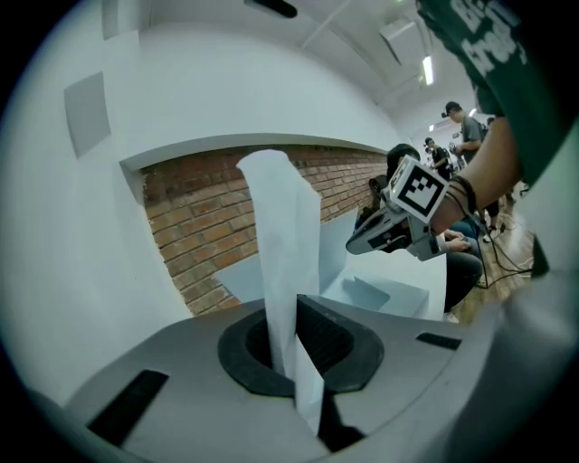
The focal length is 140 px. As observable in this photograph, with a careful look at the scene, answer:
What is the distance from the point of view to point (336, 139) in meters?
0.806

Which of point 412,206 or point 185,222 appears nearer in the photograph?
point 412,206

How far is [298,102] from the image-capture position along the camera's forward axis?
637mm

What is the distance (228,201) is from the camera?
56.0 centimetres

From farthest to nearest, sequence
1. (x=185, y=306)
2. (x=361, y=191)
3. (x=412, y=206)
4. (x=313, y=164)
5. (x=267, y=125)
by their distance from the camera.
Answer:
(x=361, y=191), (x=313, y=164), (x=267, y=125), (x=185, y=306), (x=412, y=206)

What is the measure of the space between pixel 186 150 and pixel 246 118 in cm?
27.7

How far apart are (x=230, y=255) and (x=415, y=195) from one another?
23.65 inches

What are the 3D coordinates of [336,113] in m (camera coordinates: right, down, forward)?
(0.356, -0.913, 0.848)

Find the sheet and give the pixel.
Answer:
[280, 227]

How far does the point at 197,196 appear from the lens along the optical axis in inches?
19.42

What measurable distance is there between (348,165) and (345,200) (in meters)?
0.366

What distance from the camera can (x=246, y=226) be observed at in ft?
1.943

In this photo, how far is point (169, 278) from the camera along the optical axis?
1.300 feet

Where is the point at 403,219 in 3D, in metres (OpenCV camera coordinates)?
(0.170, -0.016, 0.172)

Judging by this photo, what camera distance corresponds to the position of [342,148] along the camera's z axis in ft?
3.461

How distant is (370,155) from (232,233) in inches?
66.62

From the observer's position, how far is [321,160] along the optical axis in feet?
2.935

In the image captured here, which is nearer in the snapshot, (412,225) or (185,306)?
(412,225)
